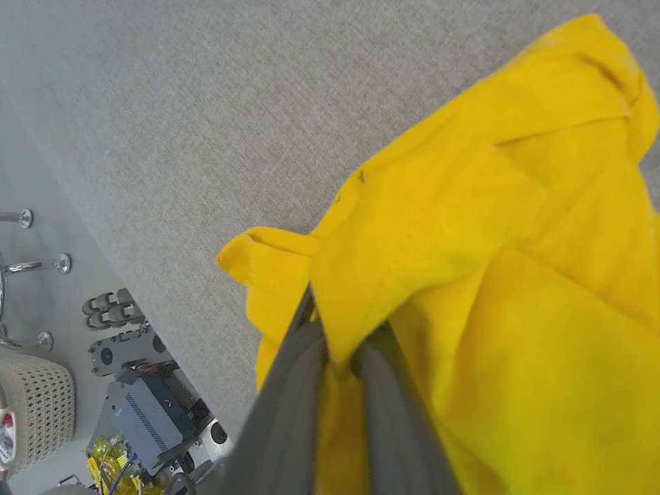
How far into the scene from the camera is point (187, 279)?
0.178 m

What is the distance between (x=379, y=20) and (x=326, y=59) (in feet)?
0.085

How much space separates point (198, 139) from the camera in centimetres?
17.0

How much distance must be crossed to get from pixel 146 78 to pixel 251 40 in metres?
0.069

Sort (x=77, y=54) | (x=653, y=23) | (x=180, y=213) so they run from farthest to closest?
1. (x=77, y=54)
2. (x=180, y=213)
3. (x=653, y=23)

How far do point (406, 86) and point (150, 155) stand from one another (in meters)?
0.139

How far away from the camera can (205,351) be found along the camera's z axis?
0.576 ft

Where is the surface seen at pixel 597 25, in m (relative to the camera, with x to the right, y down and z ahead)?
(0.092, -0.077, 0.112)

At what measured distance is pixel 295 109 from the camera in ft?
0.491

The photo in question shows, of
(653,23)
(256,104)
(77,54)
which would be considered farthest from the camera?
(77,54)

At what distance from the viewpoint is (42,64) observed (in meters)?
0.220

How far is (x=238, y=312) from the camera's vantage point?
168 mm

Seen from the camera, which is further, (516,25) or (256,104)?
(256,104)

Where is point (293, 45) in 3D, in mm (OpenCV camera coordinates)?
(-16, -91, 150)

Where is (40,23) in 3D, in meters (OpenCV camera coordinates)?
(-0.200, -0.155, 0.220)

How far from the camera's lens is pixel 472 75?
0.413 feet

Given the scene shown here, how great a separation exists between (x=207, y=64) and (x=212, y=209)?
7.3 cm

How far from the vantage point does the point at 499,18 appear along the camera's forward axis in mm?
123

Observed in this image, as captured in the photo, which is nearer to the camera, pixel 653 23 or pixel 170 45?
pixel 653 23

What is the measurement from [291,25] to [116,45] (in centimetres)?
11.8

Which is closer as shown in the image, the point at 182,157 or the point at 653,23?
the point at 653,23

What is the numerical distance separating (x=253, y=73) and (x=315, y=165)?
56 mm

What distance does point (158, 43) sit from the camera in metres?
0.180
